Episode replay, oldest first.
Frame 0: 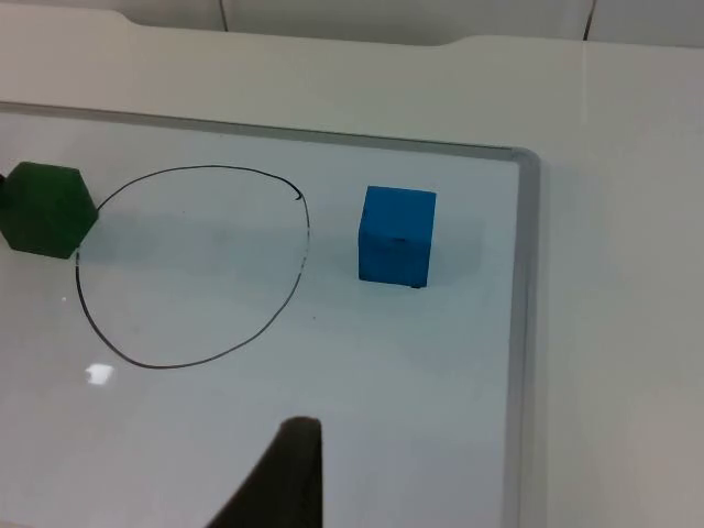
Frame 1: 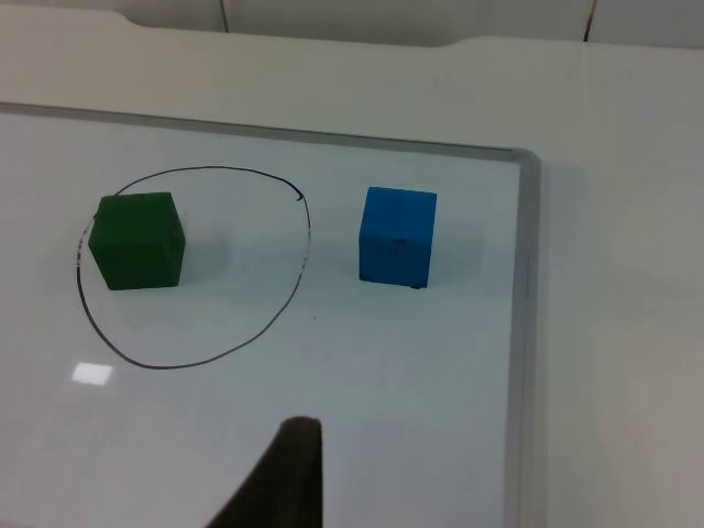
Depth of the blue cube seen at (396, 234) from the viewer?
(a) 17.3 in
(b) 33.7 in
(a) 17.3 in
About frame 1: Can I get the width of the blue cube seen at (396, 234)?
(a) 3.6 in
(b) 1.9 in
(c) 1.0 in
(b) 1.9 in
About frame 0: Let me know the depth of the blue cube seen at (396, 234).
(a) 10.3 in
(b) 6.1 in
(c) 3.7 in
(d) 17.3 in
(d) 17.3 in
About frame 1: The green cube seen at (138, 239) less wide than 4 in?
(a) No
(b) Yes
(b) Yes
